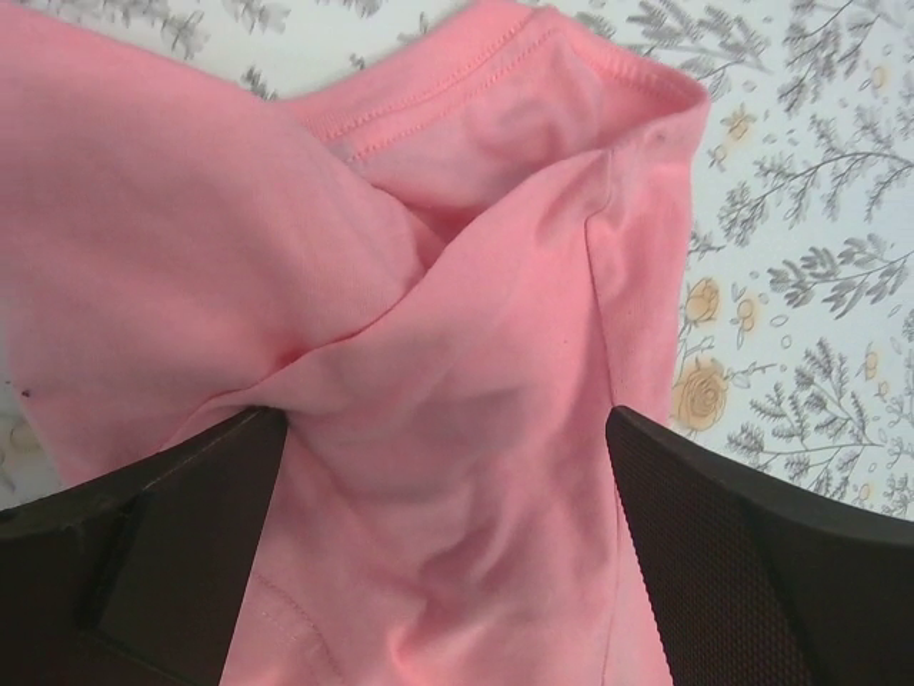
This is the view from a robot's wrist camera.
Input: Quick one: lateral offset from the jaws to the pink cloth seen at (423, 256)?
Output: Left 0.5cm
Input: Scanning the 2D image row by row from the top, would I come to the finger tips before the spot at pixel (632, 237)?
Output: No
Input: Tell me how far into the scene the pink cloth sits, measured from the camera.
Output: Approximately 15.7cm
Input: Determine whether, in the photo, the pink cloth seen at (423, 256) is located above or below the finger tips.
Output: Above
